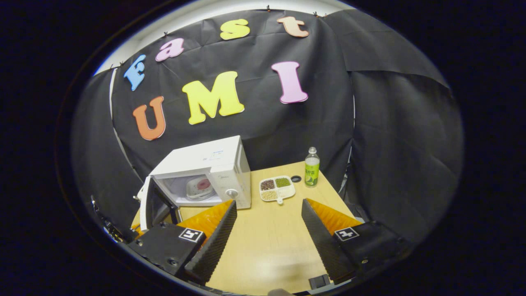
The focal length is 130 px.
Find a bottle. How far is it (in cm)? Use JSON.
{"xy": [311, 159], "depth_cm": 50.1}
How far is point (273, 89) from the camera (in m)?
0.690
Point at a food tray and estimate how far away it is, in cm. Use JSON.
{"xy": [273, 193], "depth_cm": 55.7}
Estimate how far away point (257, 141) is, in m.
0.828
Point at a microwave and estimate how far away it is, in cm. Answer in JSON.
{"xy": [199, 178], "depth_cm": 65.9}
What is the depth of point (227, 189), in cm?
42.9
